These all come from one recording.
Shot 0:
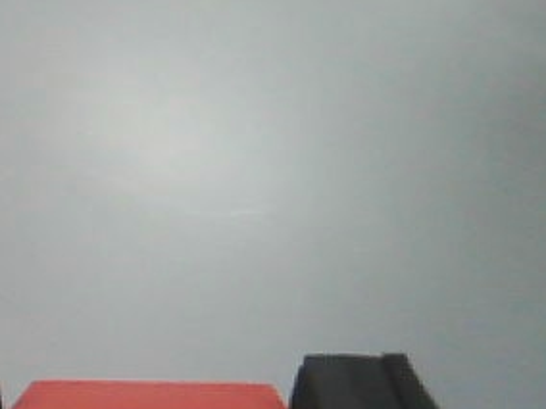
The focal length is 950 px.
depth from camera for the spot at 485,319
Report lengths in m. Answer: Estimated at 1.3 meters.
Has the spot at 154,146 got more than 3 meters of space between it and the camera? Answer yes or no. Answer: no
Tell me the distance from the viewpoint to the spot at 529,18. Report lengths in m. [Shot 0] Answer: Looks like 1.6 meters.
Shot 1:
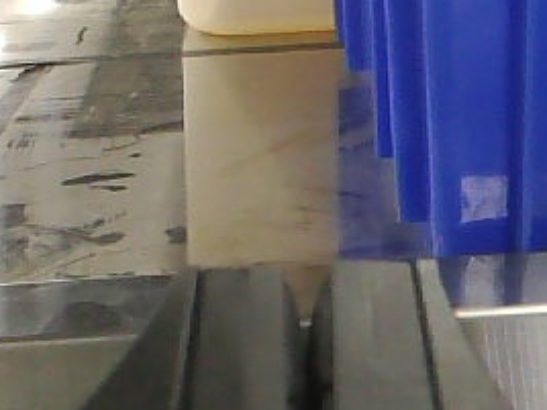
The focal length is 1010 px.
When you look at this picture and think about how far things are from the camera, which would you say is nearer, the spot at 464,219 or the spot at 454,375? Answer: The spot at 454,375 is nearer.
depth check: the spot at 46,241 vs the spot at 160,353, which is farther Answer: The spot at 46,241 is more distant.
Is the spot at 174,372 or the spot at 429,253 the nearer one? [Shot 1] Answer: the spot at 174,372
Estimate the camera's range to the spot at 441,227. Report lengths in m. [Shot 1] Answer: 0.3 meters.
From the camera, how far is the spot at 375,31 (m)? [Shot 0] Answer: Roughly 1.6 meters.
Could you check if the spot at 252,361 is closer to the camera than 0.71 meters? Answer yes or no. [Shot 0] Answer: no
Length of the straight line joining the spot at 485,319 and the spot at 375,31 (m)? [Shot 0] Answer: It's about 0.5 meters.
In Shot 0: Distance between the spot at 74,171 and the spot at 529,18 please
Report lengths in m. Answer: My estimate is 0.8 meters.
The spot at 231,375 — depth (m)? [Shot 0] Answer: 1.2 meters, roughly.
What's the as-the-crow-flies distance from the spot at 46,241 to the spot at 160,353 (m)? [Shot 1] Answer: Approximately 0.3 meters.
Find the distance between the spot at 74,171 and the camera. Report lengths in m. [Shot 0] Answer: I'd say 1.4 meters.
